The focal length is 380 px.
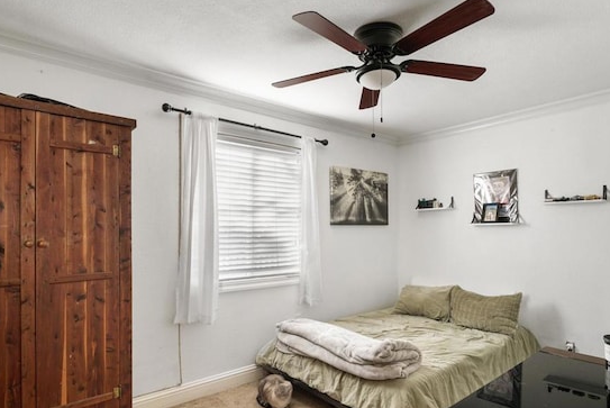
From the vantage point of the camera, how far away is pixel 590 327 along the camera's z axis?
3155mm

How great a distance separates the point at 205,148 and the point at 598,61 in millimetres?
2863

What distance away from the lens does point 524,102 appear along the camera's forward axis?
11.0 ft

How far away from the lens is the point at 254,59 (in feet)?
8.22

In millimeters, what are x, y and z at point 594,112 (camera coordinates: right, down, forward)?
(2454, -771, 3163)

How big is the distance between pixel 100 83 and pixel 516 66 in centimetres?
288

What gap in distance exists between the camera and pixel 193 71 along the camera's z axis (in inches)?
108

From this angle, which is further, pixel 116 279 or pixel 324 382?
pixel 324 382

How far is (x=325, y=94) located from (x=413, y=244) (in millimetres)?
2250

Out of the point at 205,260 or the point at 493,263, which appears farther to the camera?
the point at 493,263

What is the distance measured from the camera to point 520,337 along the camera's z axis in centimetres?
328

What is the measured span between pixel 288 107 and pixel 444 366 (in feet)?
8.13

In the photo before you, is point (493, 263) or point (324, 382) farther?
point (493, 263)

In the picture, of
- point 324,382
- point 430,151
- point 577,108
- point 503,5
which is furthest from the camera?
point 430,151

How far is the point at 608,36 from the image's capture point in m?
2.19

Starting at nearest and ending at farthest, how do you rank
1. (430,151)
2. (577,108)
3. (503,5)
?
(503,5)
(577,108)
(430,151)

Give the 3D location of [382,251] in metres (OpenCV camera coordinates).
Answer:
(0.92, 0.56, 4.49)

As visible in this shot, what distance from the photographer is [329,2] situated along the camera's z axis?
188 centimetres

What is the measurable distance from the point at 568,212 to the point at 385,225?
1849mm

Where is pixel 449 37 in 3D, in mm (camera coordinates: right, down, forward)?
(843, -968, 2181)

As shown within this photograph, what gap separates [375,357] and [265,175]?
6.06 feet

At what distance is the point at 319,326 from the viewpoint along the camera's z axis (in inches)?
117

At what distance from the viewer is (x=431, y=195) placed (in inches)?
171
